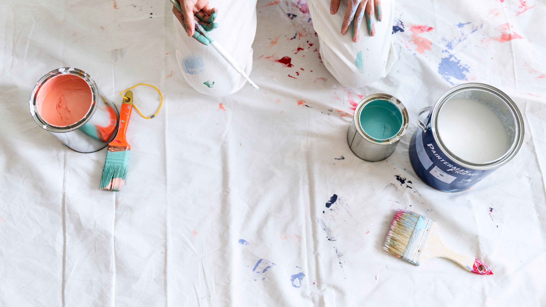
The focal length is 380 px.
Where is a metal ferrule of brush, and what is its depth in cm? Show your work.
Location: (417, 240)
Edges: (409, 261), (426, 217)
Apparent size = sqrt((426 - 409)^2 + (261 - 217)^2) = 47 px
Actual size ≈ 9.0 cm
Depth = focal length * actual size / apparent size = 380 * 9.0 / 47 = 72.8 cm
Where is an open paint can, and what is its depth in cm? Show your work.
Location: (465, 136)
Edges: (417, 175), (512, 100)
Apparent size = sqrt((512 - 417)^2 + (175 - 100)^2) = 121 px
Actual size ≈ 22.4 cm
Depth = focal length * actual size / apparent size = 380 * 22.4 / 121 = 70.3 cm
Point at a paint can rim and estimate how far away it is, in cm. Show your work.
Location: (502, 98)
Edges: (434, 104), (521, 145)
Apparent size = sqrt((521 - 434)^2 + (145 - 104)^2) = 96 px
Actual size ≈ 17.0 cm
Depth = focal length * actual size / apparent size = 380 * 17.0 / 96 = 67.3 cm
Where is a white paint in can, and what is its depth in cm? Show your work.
Location: (472, 130)
Edges: (441, 108), (504, 153)
Apparent size = sqrt((504 - 441)^2 + (153 - 108)^2) = 77 px
Actual size ≈ 14.5 cm
Depth = focal length * actual size / apparent size = 380 * 14.5 / 77 = 71.6 cm
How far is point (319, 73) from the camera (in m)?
0.87
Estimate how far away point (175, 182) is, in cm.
79.9
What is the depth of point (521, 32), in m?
0.87
